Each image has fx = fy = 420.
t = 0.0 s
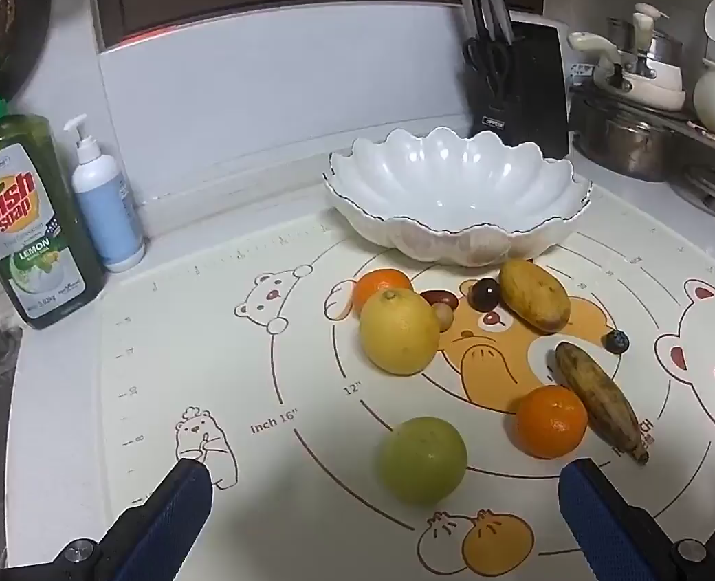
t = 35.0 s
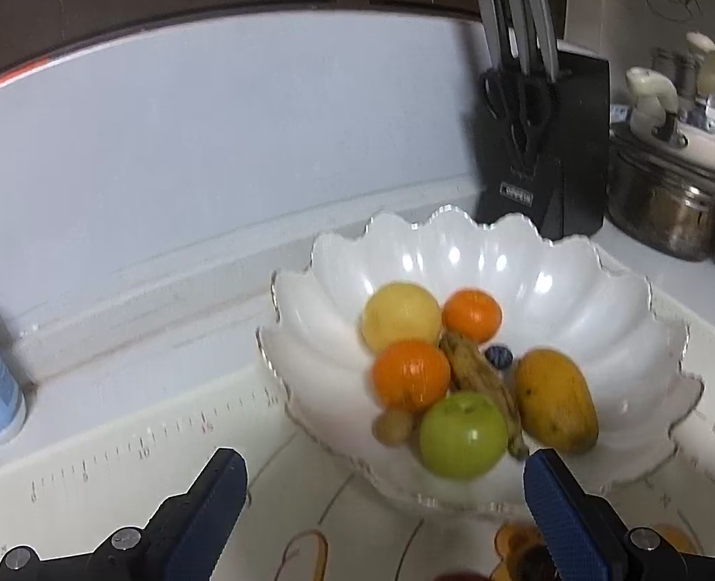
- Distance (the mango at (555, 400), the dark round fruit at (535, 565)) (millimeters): 99
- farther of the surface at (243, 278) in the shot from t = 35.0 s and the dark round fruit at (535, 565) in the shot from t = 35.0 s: surface at (243, 278) in the shot from t = 35.0 s
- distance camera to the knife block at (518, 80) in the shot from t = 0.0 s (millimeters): 508
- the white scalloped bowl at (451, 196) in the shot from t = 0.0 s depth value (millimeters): 509
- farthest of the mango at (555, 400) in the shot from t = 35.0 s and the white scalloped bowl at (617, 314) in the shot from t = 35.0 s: white scalloped bowl
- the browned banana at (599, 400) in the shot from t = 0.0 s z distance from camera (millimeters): 236
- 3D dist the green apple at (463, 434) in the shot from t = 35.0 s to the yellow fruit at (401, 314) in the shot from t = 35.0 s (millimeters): 95
